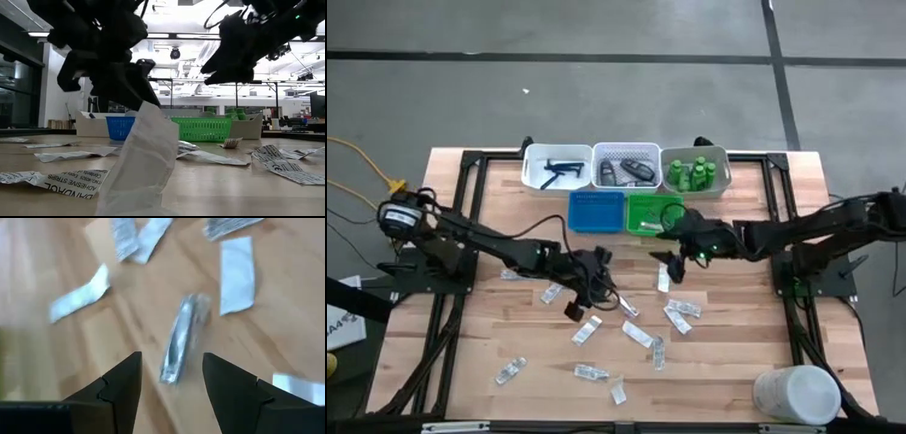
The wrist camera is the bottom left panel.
how far till the fingertips are even with the long silvery packet @ (183, 341)
0.061m
how far is the long silvery packet @ (183, 341) off the gripper centerline, left or right?
Right 0.013m
